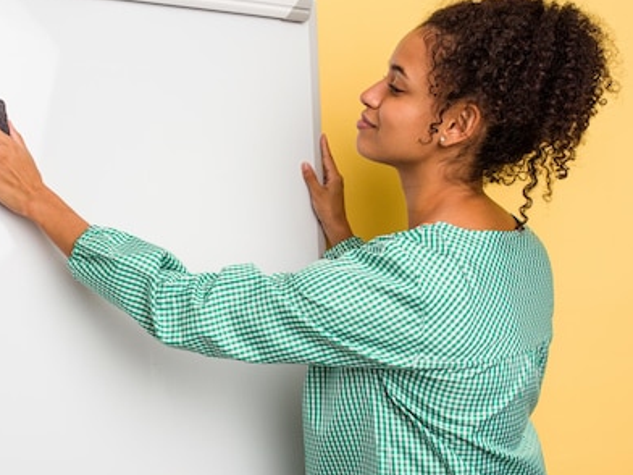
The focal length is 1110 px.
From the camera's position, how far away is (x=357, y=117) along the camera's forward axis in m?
1.85

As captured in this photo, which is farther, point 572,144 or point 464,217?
point 572,144

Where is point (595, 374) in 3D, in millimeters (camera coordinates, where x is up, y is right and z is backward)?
(-255, 519, -2097)

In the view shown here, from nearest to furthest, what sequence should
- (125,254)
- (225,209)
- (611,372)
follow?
(125,254)
(225,209)
(611,372)

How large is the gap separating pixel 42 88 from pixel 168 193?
8.1 inches

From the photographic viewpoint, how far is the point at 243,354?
1.24m

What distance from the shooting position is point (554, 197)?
6.75 ft

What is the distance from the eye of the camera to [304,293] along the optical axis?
1219mm

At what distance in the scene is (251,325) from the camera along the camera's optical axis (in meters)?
1.23

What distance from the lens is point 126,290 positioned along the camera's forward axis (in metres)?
1.23

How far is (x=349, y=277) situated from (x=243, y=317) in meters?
0.13

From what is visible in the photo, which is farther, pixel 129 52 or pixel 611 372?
pixel 611 372

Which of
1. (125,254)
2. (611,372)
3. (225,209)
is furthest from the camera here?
(611,372)

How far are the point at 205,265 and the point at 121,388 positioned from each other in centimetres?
20

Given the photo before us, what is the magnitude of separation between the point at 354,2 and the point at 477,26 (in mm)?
542

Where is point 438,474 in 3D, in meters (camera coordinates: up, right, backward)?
(-0.28, 0.14, -1.30)

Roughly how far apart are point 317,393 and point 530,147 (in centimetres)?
41

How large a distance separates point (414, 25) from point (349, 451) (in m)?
0.87

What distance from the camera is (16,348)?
1.26 metres

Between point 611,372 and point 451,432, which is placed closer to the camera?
point 451,432

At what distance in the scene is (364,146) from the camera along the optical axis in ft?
4.80

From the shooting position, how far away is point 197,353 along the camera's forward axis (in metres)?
1.30

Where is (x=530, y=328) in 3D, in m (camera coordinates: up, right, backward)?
(-0.11, 0.26, -1.38)
